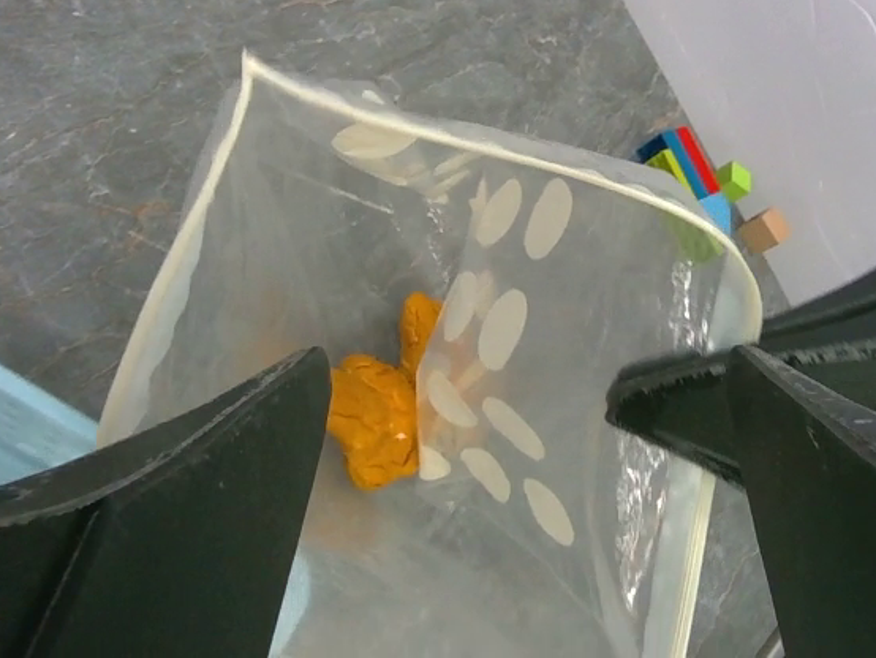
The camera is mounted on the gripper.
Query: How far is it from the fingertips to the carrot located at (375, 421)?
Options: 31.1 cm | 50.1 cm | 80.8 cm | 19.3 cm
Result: 19.3 cm
